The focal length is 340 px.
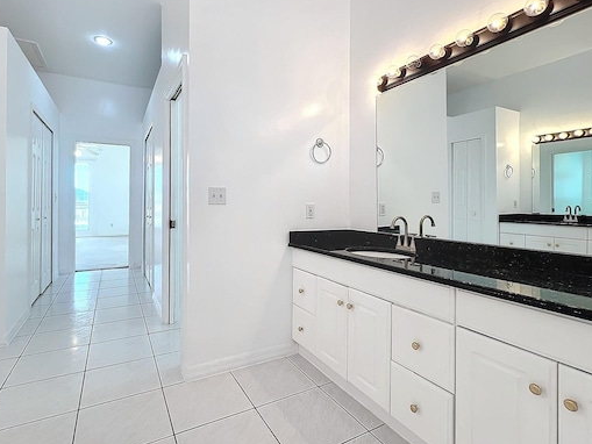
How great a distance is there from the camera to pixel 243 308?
226 centimetres

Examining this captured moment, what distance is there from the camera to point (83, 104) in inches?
186

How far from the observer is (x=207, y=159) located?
208 centimetres

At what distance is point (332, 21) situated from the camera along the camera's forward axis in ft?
8.29

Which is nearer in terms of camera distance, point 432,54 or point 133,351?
point 432,54

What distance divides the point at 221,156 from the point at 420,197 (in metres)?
1.28

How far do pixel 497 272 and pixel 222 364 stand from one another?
5.45 ft

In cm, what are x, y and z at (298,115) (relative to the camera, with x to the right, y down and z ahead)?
(1, -77, 240)

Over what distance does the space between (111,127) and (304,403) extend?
4.83 m

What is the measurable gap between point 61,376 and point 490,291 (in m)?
2.42

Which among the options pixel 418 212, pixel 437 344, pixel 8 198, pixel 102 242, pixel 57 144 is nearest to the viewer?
pixel 437 344

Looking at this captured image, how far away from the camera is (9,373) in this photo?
2.10 m

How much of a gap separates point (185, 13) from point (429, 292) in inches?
85.4

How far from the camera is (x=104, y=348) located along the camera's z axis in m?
2.49

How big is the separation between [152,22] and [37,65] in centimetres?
212

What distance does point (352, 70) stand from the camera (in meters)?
2.57

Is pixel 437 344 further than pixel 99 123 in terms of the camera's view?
No

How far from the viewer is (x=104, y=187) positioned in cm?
1035

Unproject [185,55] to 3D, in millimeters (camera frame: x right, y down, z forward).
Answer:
(-712, -1073, 2085)

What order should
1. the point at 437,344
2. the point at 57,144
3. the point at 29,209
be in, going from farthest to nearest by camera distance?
the point at 57,144, the point at 29,209, the point at 437,344

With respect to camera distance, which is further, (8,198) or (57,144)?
(57,144)

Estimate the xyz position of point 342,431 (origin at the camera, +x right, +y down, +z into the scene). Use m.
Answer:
(0.22, 1.00, 1.69)

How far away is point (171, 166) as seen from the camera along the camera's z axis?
2.88m
